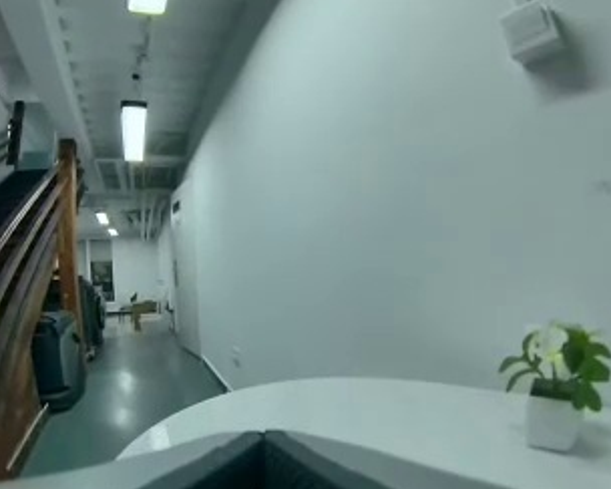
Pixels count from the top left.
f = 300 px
Using depth, how far is pixel (97, 230) from pixel (79, 302)? No need to be exact. Answer in a sentence.
=> The actual distance between pixel (97, 230) and pixel (79, 302) is close to 1.9 meters.
Pixel (214, 105) — depth? No need to be exact. Answer in a sentence.
=> In camera coordinates, pixel (214, 105) has a depth of 2.2 meters.
So how far away from us is pixel (374, 141) in this picture? No need to be exact. Answer in a sentence.
=> Looking through the camera, pixel (374, 141) is about 0.8 meters away.
From this vantage point, how far off is pixel (501, 415)? No need to be exact. Answer in a sentence.
=> From the viewpoint of this photo, pixel (501, 415) is 0.4 meters away.
Pick the nearer of pixel (79, 302) and pixel (59, 73). Answer in a sentence.
=> Between pixel (79, 302) and pixel (59, 73), the one more in the foreground is pixel (59, 73).
For my depth test, please say which of pixel (97, 230) and pixel (348, 373) is the farther object. Answer in a sentence.
=> Out of pixel (97, 230) and pixel (348, 373), the one further from the camera is pixel (97, 230).
For the log: distance between pixel (348, 373) and pixel (374, 141)? No need to be exact. Answer in a sentence.
=> The real-world distance between pixel (348, 373) and pixel (374, 141) is approximately 0.7 meters.
